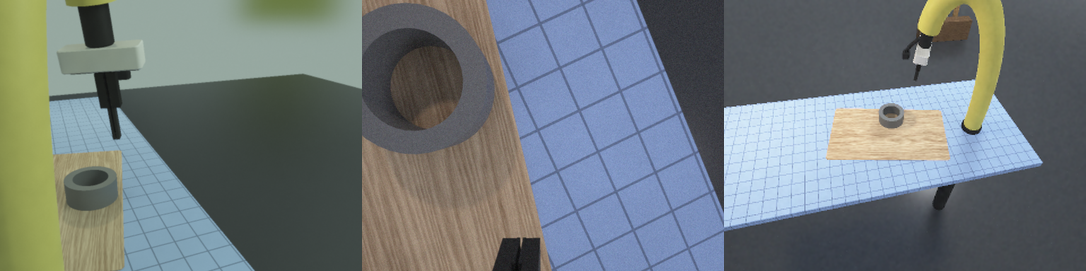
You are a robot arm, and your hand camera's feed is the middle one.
required TCP move to reach the roll of tape:
left 0.129 m, up 0.082 m, forward 0.149 m
